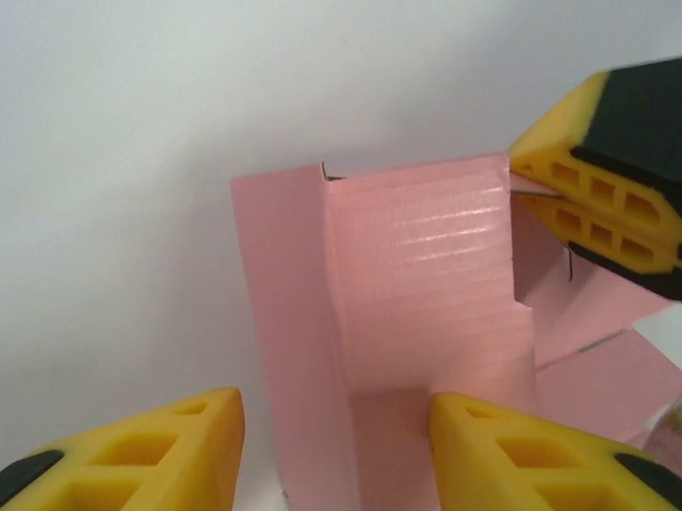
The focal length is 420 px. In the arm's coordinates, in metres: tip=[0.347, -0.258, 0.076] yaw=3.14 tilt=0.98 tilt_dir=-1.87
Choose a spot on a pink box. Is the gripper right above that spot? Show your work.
Pink box: pixel (382, 276)
Where the gripper would land: (339, 412)
Gap right in the image ≈ 0.002 m
Gap up in the image ≈ 0.026 m
Image right, in the arm's axes = (cos(yaw), sin(yaw)) = (cos(3.14), sin(3.14)) = (-1.000, 0.002)
Image up, in the arm's axes = (-sin(yaw), cos(yaw)) = (-0.002, -1.000)
Move = gap right × image right + gap up × image up = 0.002 × (-1.000, 0.002) + 0.026 × (-0.002, -1.000) = (-0.002, -0.026) m
Goal = tip + move = (0.347, -0.258) + (-0.002, -0.026) = (0.345, -0.284) m
Distance to move = √((-0.002)² + (-0.026)²) = 0.026 m
Lined up (within 0.02 m)? 0.026 ≥ 0.02, so no
